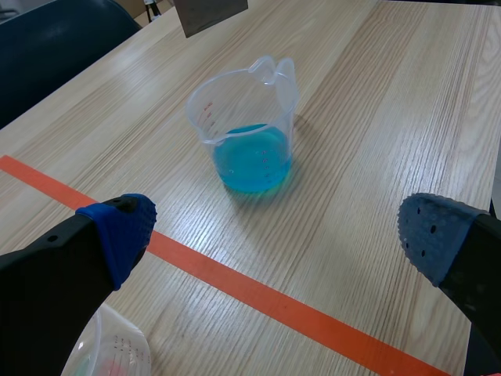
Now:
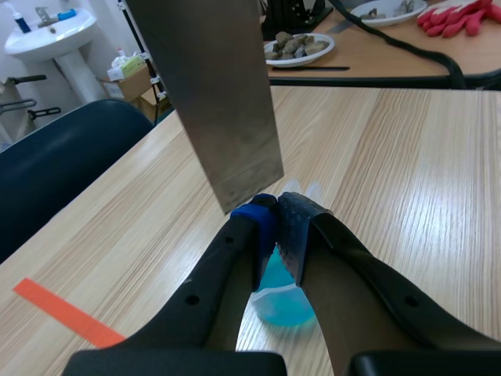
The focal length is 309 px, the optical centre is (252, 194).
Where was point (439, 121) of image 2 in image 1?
[430, 31]
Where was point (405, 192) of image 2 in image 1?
[382, 91]
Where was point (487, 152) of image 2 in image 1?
[470, 60]
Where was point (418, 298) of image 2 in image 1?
on the gripper
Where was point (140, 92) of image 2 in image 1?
[133, 14]
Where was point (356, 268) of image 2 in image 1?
on the gripper
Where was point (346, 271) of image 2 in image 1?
on the gripper
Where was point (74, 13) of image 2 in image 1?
out of view
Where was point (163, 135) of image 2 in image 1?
[150, 36]
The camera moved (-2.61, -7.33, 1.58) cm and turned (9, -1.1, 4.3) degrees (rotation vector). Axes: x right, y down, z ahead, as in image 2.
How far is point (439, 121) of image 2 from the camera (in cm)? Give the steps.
Same point in image 1: (430, 31)
Lens distortion: small
Corrected for the turn = (430, 31) rotated by (-9, 1.1, -4.3) degrees = (415, 75)
Shift in y = 75 - 121 = -46 px
Pixels from centre = 75 - 194 = -119 px
Depth = (focal length * move down - pixels from centre * move ahead) / shift = (309 * (-7.33) - (-119) * 1.58) / (-46) = (-2264.97 - (-188.02)) / (-46) = -2076.95 / (-46) = 45.2 cm
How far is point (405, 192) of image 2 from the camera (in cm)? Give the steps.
Same point in image 1: (382, 91)
Lens distortion: small
Corrected for the turn = (382, 91) rotated by (-9, 1.1, -4.3) degrees = (377, 133)
Shift in y = 133 - 192 = -59 px
Pixels from centre = 133 - 194 = -61 px
Depth = (focal length * move down - pixels from centre * move ahead) / shift = (309 * (-7.33) - (-61) * 1.58) / (-59) = (-2264.97 - (-96.38)) / (-59) = -2168.59 / (-59) = 36.8 cm
